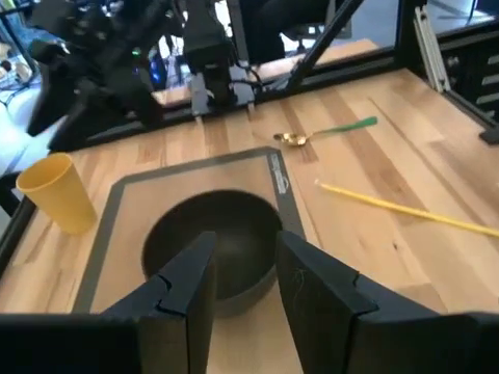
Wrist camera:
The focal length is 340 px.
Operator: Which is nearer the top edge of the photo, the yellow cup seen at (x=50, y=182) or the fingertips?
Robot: The yellow cup seen at (x=50, y=182) is nearer the top of the photo than the fingertips.
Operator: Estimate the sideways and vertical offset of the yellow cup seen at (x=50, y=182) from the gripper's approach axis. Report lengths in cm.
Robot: The gripper should go 23.7 cm to the left and 8.9 cm down.
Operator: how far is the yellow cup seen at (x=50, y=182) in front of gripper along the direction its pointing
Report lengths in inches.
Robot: Roughly 13.1 in.
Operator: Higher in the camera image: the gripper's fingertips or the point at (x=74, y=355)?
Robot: The gripper's fingertips are higher in the camera image.
